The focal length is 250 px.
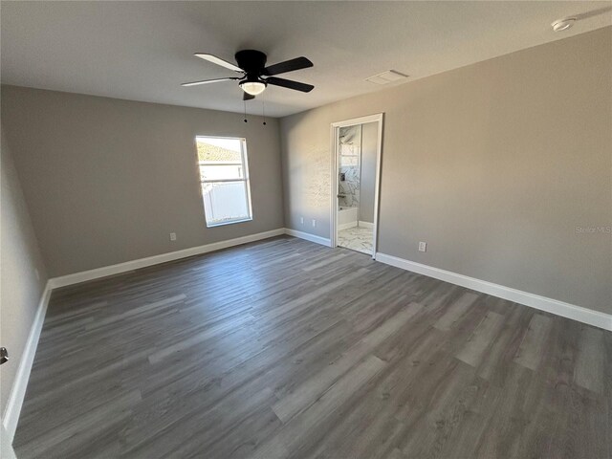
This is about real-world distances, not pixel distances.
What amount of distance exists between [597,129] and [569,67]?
0.57m

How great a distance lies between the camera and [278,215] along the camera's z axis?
548cm

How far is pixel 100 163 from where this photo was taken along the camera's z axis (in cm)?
337

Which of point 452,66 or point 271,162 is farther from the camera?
point 271,162

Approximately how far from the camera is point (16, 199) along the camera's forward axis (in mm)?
2637

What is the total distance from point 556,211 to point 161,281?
4.46 meters

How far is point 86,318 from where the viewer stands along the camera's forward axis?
2547 millimetres

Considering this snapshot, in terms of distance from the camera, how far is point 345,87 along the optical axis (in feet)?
10.4

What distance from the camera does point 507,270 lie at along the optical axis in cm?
265

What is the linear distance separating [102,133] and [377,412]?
171 inches

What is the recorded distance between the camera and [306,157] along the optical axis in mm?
4699

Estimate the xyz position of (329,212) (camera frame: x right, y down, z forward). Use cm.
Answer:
(43, -31, 454)

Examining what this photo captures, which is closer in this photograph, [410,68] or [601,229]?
[601,229]

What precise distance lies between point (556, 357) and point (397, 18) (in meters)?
2.74

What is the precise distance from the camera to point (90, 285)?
10.8 ft

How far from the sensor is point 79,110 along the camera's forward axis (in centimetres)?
313

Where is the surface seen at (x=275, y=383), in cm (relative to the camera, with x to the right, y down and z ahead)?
(-21, 107, 172)

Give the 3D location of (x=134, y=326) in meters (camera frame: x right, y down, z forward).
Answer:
(-1.65, 0.93, 2.39)

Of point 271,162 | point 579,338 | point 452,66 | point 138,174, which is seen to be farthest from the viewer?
point 271,162

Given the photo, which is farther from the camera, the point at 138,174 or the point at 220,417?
the point at 138,174

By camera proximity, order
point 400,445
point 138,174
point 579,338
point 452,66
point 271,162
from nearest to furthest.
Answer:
point 400,445 → point 579,338 → point 452,66 → point 138,174 → point 271,162

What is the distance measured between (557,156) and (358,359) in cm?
249

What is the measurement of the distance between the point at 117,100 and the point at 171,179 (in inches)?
46.8
